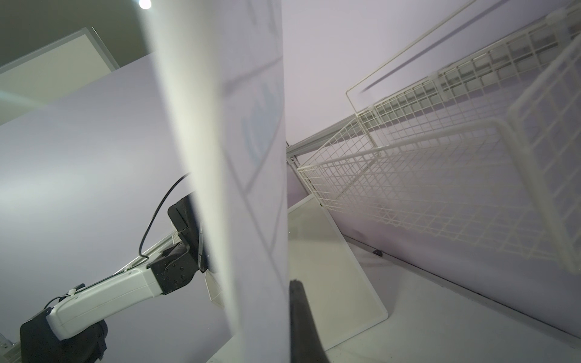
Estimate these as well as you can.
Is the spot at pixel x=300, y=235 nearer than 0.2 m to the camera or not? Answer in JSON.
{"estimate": false}
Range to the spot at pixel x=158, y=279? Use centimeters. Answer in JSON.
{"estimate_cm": 34.5}
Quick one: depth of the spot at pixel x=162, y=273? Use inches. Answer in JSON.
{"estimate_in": 13.6}
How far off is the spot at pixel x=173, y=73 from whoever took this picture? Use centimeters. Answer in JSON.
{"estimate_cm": 4.7}
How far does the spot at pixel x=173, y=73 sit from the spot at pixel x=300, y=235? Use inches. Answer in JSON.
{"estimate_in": 18.6}
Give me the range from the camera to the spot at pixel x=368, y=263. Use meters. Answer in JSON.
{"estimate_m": 0.623}
